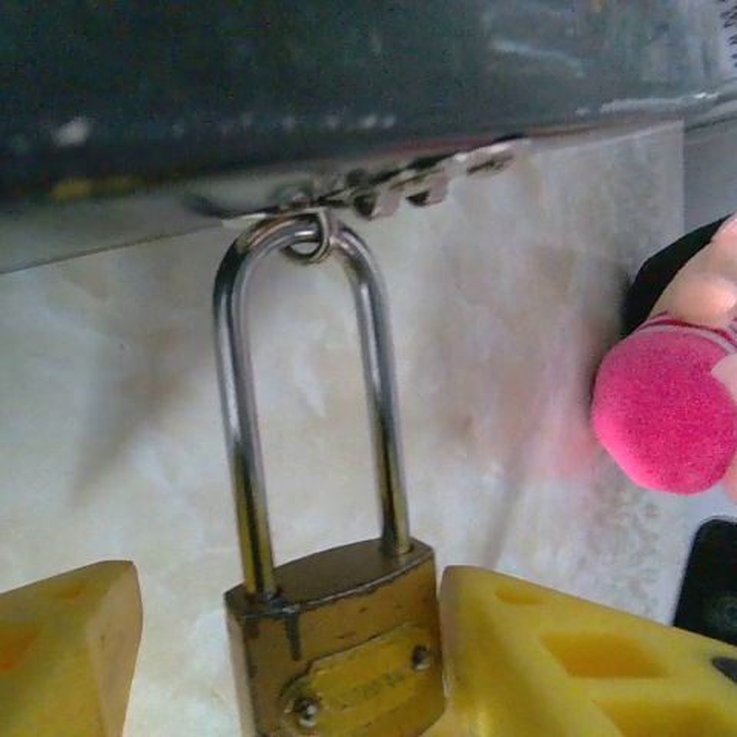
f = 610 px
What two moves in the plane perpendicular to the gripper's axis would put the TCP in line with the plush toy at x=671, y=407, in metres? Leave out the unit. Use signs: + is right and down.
(0.181, 0.067)
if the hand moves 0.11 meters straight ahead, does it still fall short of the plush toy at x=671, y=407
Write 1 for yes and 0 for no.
1
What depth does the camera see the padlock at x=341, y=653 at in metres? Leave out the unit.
0.079
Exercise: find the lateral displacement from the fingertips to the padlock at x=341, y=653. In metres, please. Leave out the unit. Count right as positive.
0.007
